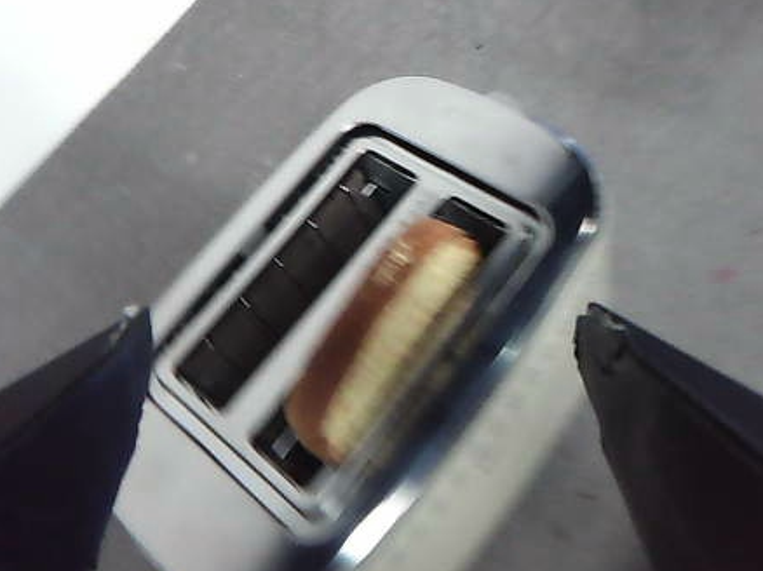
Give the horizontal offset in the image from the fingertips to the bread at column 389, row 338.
right by 0.01 m
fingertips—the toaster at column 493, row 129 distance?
0.26 m
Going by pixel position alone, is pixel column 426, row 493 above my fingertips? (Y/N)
N
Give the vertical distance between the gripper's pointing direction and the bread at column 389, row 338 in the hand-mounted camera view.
down by 0.10 m
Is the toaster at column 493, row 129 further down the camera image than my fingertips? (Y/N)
N
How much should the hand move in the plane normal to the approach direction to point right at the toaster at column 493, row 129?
right by 0.06 m, then down by 0.04 m
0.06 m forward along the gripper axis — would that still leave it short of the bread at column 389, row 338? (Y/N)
Y
